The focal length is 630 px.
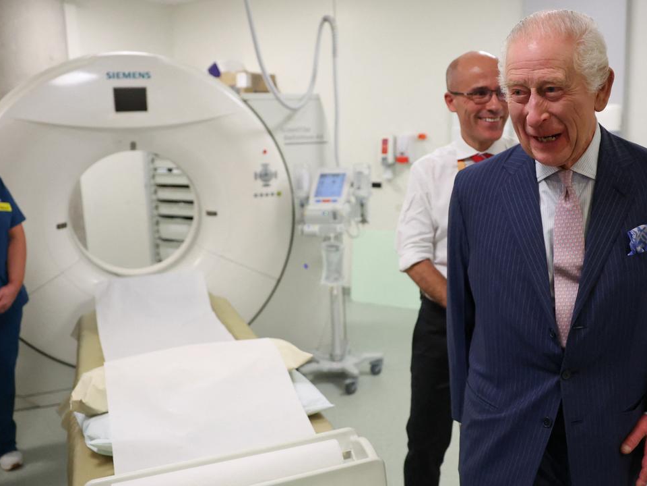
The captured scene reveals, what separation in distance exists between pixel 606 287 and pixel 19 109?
7.67 feet

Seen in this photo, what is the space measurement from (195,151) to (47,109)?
23.4 inches

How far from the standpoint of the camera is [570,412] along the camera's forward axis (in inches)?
36.9

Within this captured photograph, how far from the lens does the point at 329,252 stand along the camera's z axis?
3.09 metres

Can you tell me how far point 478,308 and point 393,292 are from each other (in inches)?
130

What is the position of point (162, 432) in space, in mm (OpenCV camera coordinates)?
(-387, 457, 1544)

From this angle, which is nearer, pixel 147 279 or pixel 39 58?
pixel 147 279

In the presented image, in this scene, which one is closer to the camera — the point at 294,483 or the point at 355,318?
the point at 294,483

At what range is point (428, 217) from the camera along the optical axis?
1617 millimetres

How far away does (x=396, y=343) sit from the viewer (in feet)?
12.4

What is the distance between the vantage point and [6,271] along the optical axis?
2.44 m

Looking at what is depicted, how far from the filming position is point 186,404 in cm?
163

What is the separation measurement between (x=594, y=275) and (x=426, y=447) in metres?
0.94

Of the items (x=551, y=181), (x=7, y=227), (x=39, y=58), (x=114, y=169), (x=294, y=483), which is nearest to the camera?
(x=551, y=181)

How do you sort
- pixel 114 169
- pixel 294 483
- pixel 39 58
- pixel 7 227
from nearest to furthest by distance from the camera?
pixel 294 483 → pixel 7 227 → pixel 39 58 → pixel 114 169

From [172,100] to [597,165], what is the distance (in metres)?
2.12

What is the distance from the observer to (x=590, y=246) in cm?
91

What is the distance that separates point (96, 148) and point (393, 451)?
174 cm

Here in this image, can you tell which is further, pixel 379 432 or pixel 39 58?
pixel 39 58

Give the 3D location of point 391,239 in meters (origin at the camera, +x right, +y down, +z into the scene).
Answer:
(0.47, -0.03, 4.32)

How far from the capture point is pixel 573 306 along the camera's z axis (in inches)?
36.7

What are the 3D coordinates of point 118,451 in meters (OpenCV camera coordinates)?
(-0.47, 0.48, 1.49)

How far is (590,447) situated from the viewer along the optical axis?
0.95 metres
